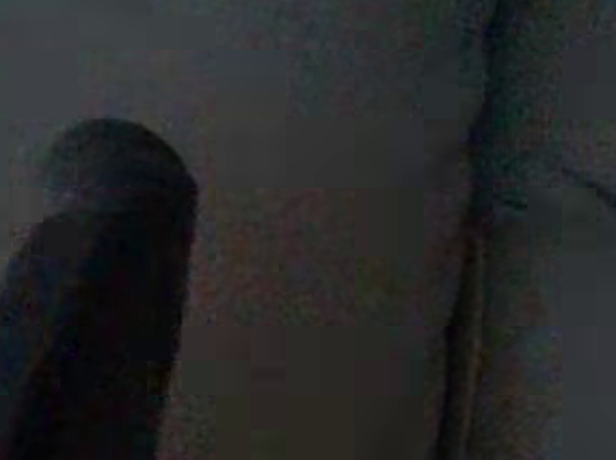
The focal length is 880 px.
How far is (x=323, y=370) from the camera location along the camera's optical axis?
0.174 meters

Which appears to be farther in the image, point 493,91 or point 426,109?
point 493,91

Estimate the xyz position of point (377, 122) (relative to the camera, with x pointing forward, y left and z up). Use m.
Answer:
(0.209, -0.017, 0.026)

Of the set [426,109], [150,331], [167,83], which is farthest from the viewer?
[426,109]

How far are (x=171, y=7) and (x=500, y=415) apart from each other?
12.9cm

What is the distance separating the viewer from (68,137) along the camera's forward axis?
0.335 feet

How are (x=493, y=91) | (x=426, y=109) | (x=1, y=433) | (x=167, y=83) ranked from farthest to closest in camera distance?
(x=493, y=91), (x=426, y=109), (x=167, y=83), (x=1, y=433)

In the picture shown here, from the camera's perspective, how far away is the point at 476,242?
0.858 ft

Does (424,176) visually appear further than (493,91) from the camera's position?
No

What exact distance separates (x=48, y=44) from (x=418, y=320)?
0.334ft

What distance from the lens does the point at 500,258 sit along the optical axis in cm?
25.7

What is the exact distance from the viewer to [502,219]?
0.873 ft

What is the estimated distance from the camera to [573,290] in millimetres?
246

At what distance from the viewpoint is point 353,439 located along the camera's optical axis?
177 millimetres

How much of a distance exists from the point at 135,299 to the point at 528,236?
0.199 metres

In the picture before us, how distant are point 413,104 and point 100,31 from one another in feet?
0.267

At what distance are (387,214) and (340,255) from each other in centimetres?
2.2

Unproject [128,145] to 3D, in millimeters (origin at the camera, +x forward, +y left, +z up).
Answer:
(99, 20, 10)

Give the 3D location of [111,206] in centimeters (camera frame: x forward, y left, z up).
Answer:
(8.5, 1.9, 0.2)

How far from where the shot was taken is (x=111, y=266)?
0.077m

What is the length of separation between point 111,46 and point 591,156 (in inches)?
6.49

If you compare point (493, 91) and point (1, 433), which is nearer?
point (1, 433)

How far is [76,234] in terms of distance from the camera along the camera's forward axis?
0.079 m
